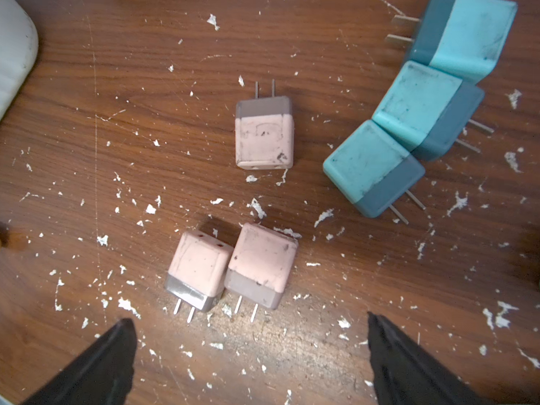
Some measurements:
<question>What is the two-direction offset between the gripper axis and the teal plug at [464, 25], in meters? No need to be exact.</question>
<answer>0.13 meters right, then 0.11 meters up</answer>
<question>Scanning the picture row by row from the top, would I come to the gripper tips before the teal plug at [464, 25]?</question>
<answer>no</answer>
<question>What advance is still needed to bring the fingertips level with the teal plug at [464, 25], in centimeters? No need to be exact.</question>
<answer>about 11 centimeters</answer>
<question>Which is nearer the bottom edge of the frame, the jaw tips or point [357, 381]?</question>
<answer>point [357, 381]</answer>
